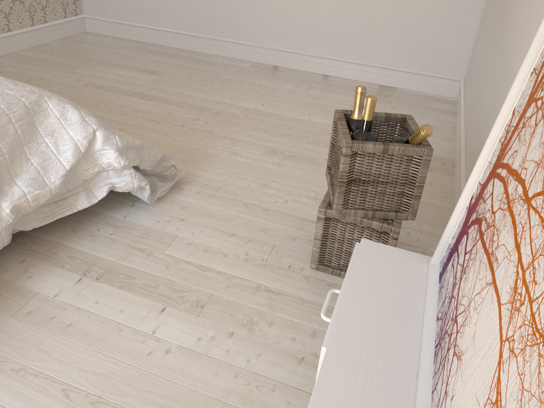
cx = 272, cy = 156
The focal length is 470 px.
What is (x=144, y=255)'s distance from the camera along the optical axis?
5.59ft

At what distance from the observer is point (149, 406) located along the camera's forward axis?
1.20 metres

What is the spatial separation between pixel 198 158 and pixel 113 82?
125 centimetres

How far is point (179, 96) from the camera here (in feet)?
10.2

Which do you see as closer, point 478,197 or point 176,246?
point 478,197

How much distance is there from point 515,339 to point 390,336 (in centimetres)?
43

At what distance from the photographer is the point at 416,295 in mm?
995

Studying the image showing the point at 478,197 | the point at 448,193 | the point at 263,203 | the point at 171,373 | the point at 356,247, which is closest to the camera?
the point at 478,197

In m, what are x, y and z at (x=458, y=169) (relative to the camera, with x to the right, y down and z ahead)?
(0.92, 0.06, 2.32)

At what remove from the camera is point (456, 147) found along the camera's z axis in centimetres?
268

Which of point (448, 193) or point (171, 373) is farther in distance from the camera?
point (448, 193)

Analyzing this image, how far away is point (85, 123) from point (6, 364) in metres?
0.82

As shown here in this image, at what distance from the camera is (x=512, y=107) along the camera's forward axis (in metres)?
0.84

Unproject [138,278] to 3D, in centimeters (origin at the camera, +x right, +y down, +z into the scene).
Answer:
(-45, 41, 160)

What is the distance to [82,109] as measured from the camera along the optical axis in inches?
69.7

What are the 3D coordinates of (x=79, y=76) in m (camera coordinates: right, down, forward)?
(-1.36, -0.57, 3.30)

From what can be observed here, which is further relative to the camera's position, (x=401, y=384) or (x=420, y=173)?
(x=420, y=173)

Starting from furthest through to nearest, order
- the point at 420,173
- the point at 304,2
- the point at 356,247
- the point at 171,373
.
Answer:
the point at 304,2
the point at 420,173
the point at 171,373
the point at 356,247

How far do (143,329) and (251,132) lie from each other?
4.83ft

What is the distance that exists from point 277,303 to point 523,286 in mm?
1111

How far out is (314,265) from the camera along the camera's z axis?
5.55ft

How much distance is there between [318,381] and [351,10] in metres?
3.10

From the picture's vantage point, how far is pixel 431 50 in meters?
3.40
